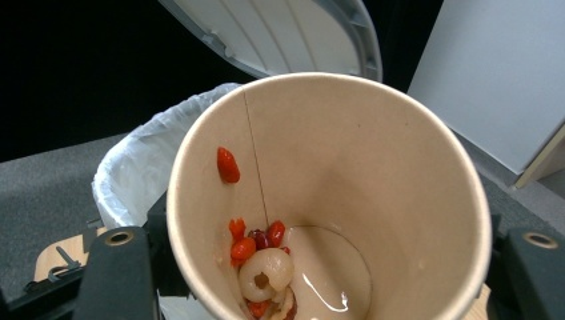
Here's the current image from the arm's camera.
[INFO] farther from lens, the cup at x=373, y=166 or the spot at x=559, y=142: The spot at x=559, y=142.
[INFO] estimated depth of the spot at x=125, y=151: 25.4 centimeters.
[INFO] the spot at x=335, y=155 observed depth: 12.8 centimeters.
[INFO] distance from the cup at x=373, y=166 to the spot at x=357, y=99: 2.9 centimeters.
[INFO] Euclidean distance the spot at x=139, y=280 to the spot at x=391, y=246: 9.6 centimeters.
